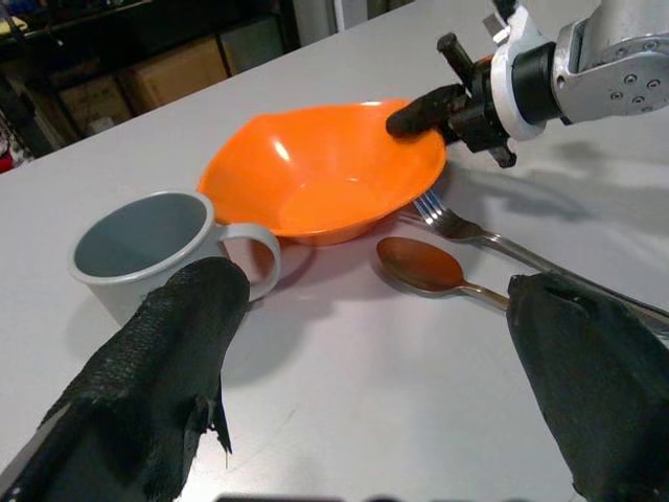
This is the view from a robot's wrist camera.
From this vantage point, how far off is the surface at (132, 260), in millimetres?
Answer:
272 millimetres.
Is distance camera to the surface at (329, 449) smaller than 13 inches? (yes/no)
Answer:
Yes.
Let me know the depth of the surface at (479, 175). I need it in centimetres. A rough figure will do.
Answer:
37 centimetres.
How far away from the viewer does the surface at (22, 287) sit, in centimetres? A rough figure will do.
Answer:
35 centimetres.
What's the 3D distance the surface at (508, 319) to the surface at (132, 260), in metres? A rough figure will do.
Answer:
0.24 metres.
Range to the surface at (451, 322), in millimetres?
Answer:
259 millimetres.
